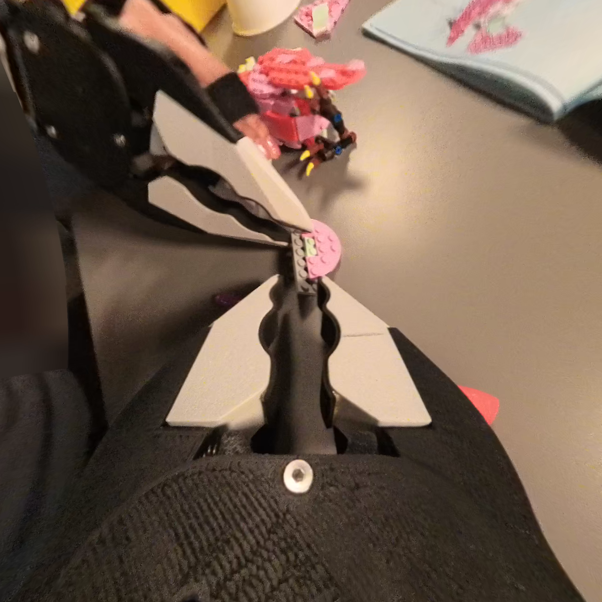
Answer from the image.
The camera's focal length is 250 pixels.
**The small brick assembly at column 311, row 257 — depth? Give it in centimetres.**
15 centimetres.

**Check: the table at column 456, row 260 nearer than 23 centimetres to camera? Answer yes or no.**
Yes.

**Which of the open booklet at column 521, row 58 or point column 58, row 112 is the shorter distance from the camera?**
Point column 58, row 112.

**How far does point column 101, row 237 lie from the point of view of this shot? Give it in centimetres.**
25 centimetres.

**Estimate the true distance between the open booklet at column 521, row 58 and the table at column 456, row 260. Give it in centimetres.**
14 centimetres.

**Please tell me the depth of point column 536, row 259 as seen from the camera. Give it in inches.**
5 inches.

